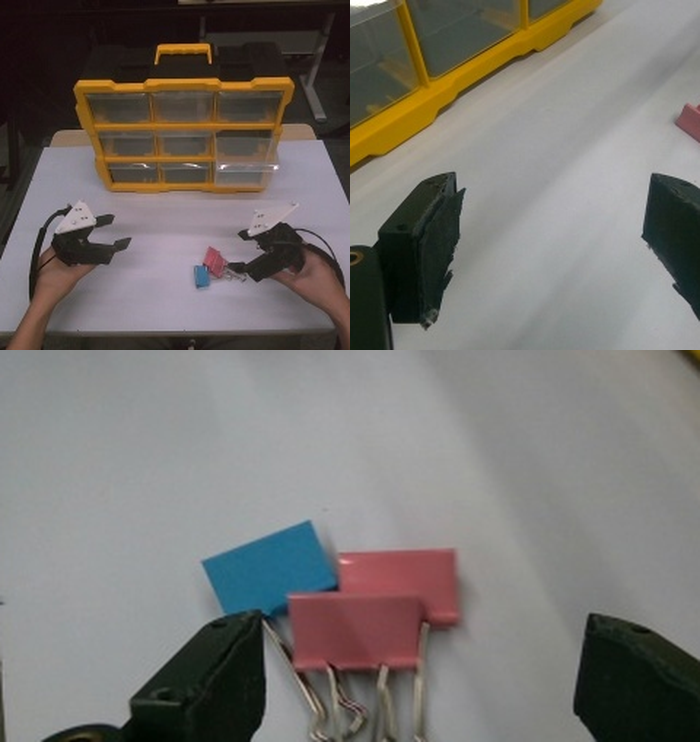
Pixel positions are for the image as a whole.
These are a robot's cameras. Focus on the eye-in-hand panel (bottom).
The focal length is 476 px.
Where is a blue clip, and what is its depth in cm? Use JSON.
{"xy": [269, 568], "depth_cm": 16.7}
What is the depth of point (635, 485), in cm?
20.2
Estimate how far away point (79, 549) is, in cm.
19.2
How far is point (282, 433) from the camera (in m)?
0.220
